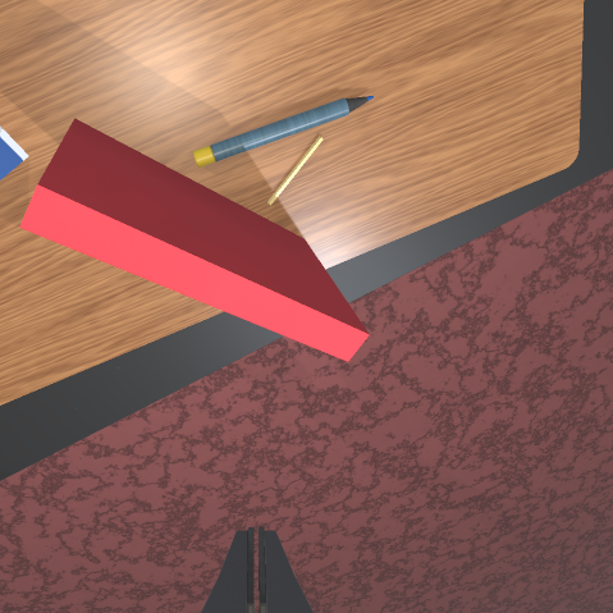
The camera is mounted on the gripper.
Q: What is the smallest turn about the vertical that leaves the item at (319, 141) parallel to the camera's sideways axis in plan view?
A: approx. 48 deg
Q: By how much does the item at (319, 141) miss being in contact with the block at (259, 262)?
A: approx. 0.5 inches
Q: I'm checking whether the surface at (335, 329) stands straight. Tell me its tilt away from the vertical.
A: approx. 89 deg
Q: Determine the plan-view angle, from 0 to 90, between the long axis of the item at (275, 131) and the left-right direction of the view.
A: approx. 13 deg
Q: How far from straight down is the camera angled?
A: approx. 36 deg
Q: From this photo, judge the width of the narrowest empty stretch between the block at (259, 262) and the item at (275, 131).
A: approx. 0.5 inches
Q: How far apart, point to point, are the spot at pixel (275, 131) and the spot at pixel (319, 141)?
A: approx. 1.6 inches
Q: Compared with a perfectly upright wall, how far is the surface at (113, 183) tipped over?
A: approx. 0 deg
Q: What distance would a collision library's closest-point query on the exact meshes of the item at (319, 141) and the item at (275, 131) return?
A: approx. 0.4 inches
